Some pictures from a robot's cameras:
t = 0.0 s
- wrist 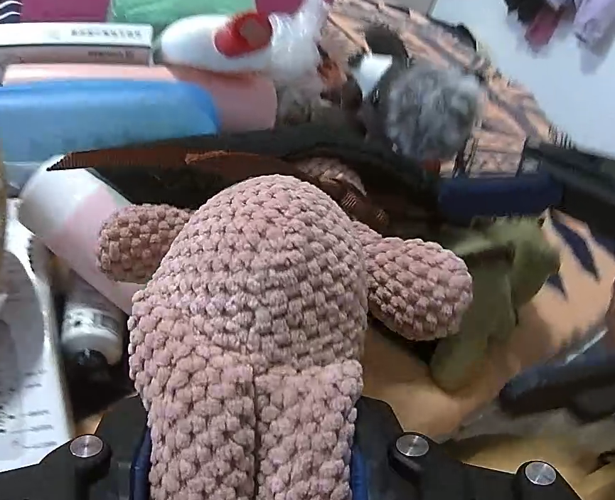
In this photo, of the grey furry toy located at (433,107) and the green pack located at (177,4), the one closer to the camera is the grey furry toy.
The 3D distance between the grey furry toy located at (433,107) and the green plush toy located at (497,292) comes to 94 millimeters.
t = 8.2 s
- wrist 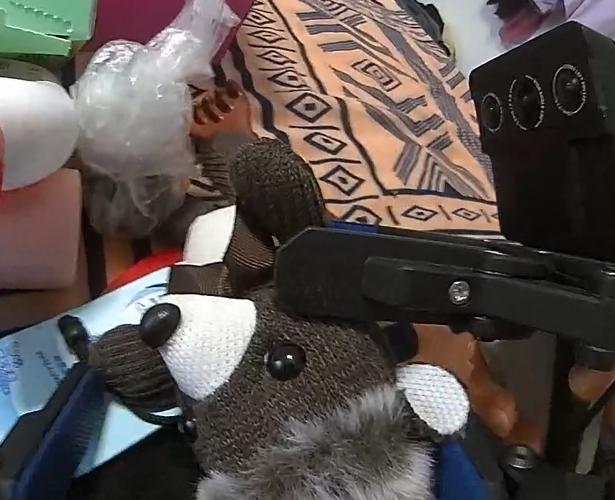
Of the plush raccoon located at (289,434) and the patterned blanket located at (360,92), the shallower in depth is the plush raccoon.
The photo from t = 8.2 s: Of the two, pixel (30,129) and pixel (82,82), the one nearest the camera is pixel (30,129).
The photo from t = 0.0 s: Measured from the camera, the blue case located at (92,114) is 187 millimeters away.
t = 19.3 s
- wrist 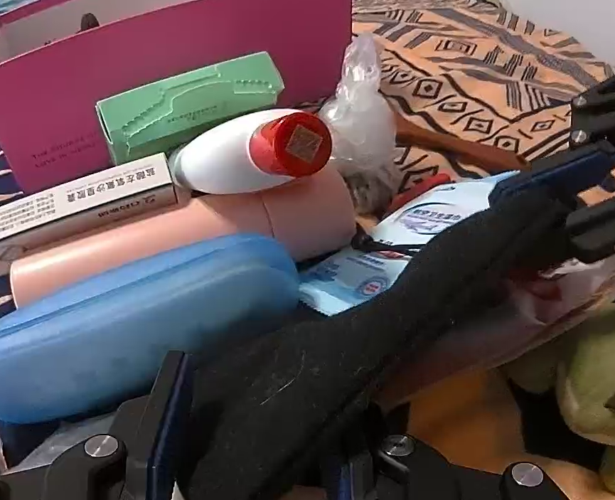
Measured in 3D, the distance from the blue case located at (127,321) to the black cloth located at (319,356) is 84 millimeters.
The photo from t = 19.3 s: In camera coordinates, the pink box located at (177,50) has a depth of 273 millimeters.
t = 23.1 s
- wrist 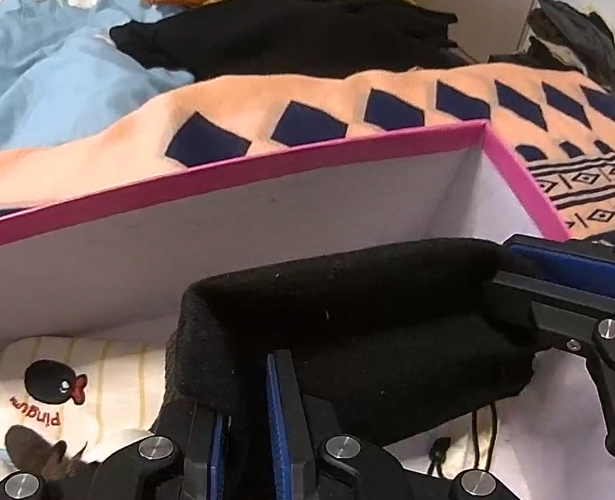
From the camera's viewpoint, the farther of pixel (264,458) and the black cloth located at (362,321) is the black cloth located at (362,321).
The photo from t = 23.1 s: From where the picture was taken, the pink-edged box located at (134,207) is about 151 millimeters away.
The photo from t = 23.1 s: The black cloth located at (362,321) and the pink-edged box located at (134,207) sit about 90 millimeters from each other.
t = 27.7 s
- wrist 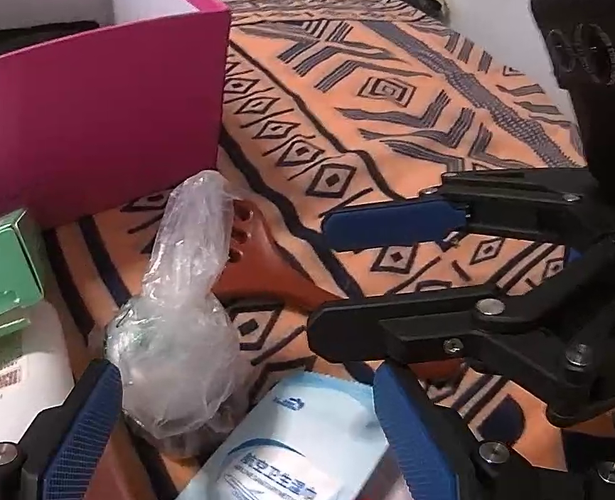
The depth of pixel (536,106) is 444 millimeters.
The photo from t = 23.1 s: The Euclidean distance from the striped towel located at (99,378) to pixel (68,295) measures 44 millimeters.
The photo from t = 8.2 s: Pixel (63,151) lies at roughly 117 millimeters from the camera.
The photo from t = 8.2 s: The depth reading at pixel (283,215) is 107 millimeters.
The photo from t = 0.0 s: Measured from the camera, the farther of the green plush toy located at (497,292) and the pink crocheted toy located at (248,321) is the green plush toy.
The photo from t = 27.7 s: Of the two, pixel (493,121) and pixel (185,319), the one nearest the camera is pixel (185,319).
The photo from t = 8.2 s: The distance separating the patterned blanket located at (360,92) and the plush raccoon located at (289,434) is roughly 345 millimeters.
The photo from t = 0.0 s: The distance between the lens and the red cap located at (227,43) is 212 millimeters.
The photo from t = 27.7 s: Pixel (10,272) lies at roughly 115 millimeters from the camera.
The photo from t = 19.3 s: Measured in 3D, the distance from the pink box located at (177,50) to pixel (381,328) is 256 millimeters.
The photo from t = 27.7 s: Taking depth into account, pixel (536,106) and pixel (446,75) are 119 millimeters apart.
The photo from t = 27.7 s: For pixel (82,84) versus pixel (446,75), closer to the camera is pixel (82,84).
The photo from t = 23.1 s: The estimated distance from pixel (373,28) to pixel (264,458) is 613 millimeters.
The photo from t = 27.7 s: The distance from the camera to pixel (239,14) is 438 millimeters.
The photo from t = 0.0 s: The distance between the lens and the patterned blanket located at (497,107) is 554 millimeters.
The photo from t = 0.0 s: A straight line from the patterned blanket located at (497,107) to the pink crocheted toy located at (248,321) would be 588 millimeters long.
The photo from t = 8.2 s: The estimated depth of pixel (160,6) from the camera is 221 millimeters.
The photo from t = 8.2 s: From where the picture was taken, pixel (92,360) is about 101 millimeters away.
